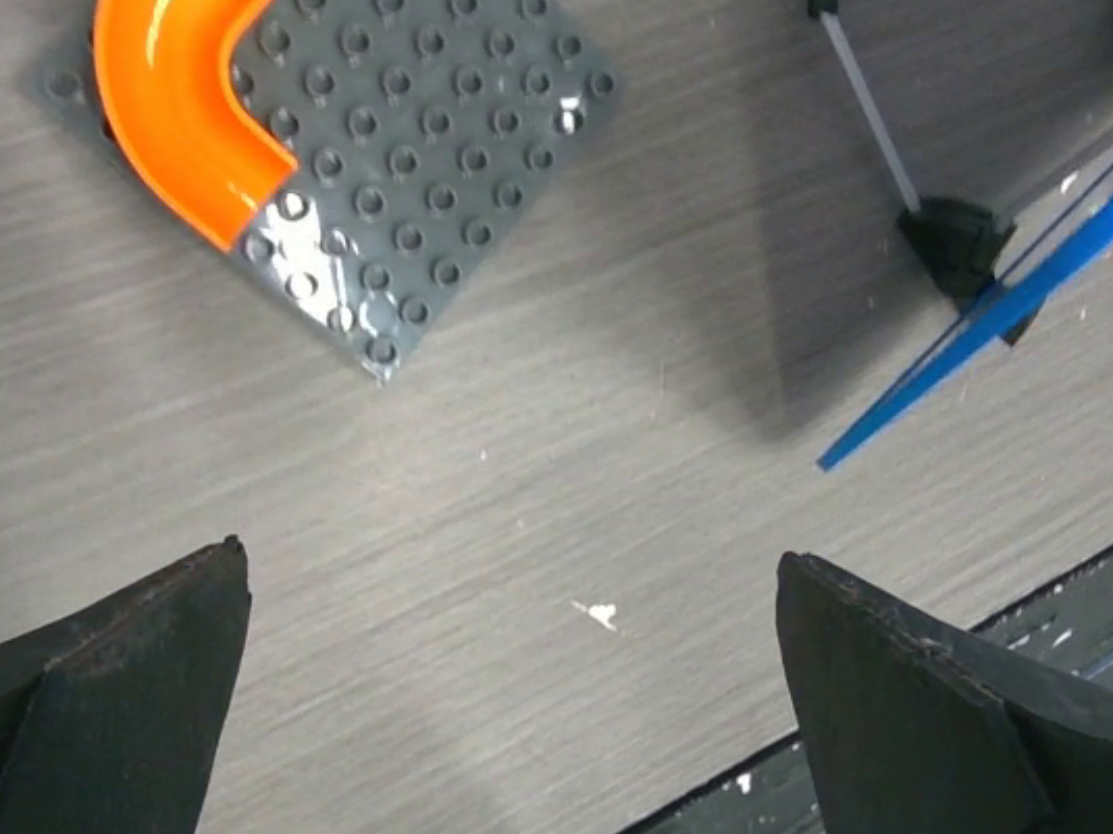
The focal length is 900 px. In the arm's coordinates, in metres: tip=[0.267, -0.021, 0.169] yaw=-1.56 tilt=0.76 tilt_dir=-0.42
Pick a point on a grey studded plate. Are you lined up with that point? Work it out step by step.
Grey studded plate: at (423, 77)
Where the gripper would land if it went straight down: (336, 421)
Offset right in the image ≈ 0.029 m
Offset up in the image ≈ 0.106 m
Image right, in the arm's axes = (cos(yaw), sin(yaw)) = (cos(-1.56), sin(-1.56)) = (0.011, -1.000)
Image up, in the arm's axes = (-sin(yaw), cos(yaw)) = (1.000, 0.011)
Move = offset right · image right + offset up · image up = 0.029 · (0.011, -1.000) + 0.106 · (1.000, 0.011) = (0.106, -0.028) m
Target = tip + move = (0.267, -0.021) + (0.106, -0.028) = (0.373, -0.049) m
Length of the move = √(0.106² + (-0.028)²) = 0.110 m
Lined up (within 0.02 m)? 0.110 ≥ 0.02, so no
